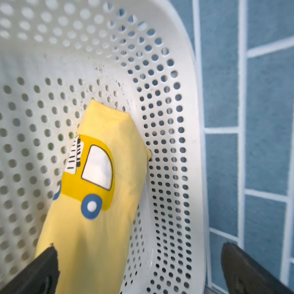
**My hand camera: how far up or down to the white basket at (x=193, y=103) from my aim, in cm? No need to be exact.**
5 centimetres up in the wrist view.

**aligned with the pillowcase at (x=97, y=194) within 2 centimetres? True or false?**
False.

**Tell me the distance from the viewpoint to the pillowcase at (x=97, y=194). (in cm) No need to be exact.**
It's roughly 15 centimetres from the lens.

